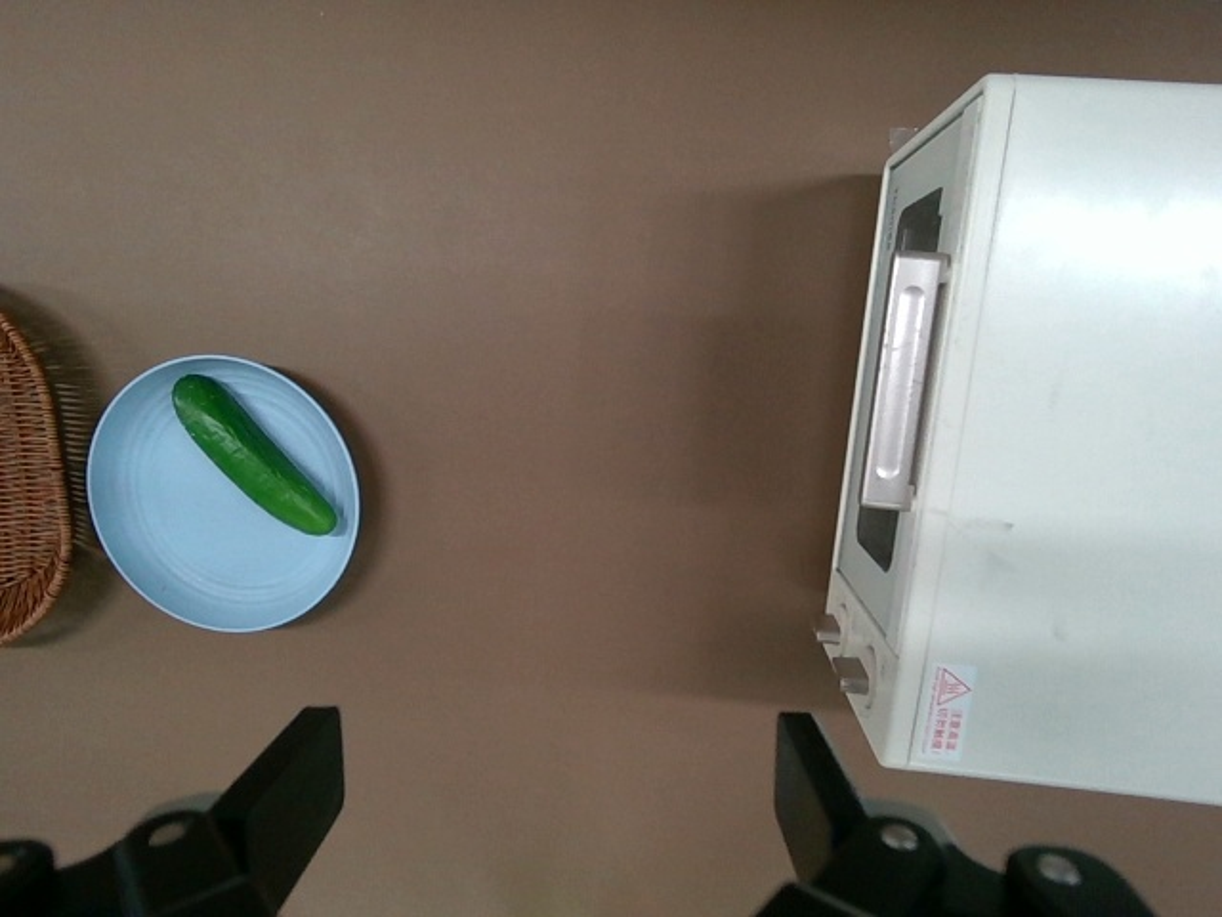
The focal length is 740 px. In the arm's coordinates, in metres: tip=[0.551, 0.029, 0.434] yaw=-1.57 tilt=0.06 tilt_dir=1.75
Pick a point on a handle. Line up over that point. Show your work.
Handle: pixel (919, 272)
Spot straight below the gripper: (642, 450)
Error right in the picture: about 0.149 m
Error up in the picture: about 0.114 m
Picture right, in the arm's axes = (cos(yaw), sin(yaw)) = (cos(-1.57), sin(-1.57)) = (0.001, -1.000)
Picture up, in the arm's axes = (-sin(yaw), cos(yaw)) = (1.000, 0.001)
Move = error right * picture right + error up * picture up = 0.149 * (0.001, -1.000) + 0.114 * (1.000, 0.001) = (0.114, -0.149) m
New position = tip + move = (0.551, 0.029) + (0.114, -0.149) = (0.665, -0.120) m
Length of the move = sqrt(0.114^2 + (-0.149)^2) = 0.188 m
Lined up before moving (within 0.02 m)? 0.188 >= 0.02, so no
